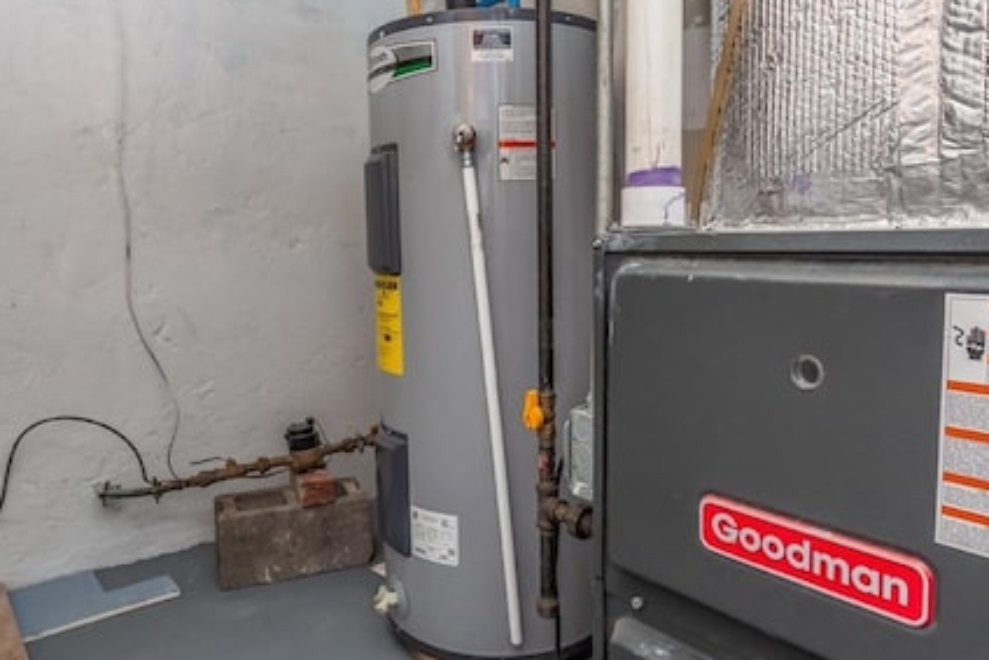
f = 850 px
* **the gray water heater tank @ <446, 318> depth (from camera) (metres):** 1.56
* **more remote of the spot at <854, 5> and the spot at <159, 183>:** spot at <159, 183>
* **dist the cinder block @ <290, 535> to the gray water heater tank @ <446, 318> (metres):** 0.80
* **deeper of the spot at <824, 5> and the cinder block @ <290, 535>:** cinder block @ <290, 535>
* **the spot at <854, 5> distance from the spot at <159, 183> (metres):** 1.65
